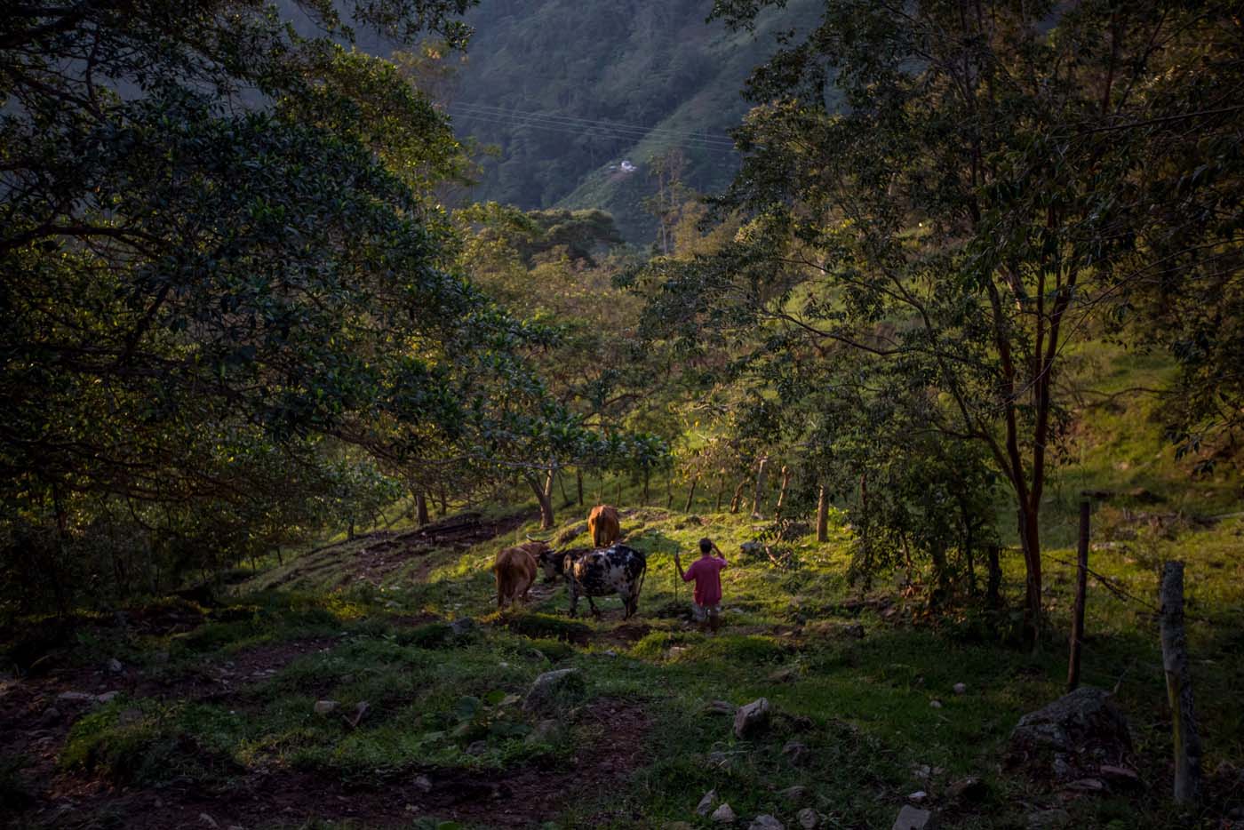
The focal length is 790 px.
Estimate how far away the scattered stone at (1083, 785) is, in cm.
687.5
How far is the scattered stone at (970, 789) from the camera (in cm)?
670.7
